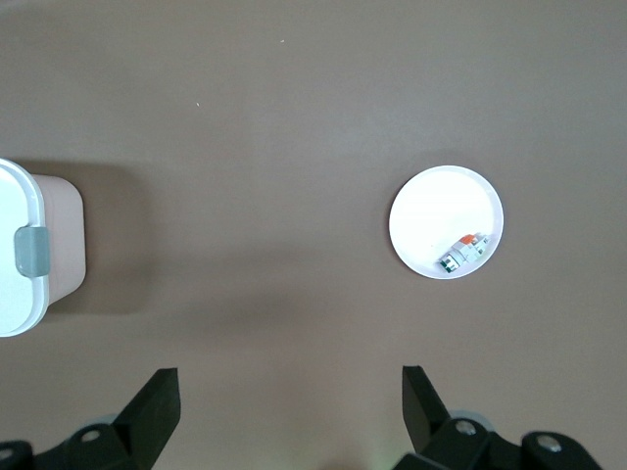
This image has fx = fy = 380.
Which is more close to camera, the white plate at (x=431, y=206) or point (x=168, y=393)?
Point (x=168, y=393).
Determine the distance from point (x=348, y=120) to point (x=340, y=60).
9.5 cm.
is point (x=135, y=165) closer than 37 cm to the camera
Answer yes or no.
No.
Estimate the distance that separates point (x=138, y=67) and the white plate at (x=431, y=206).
52.3 cm.
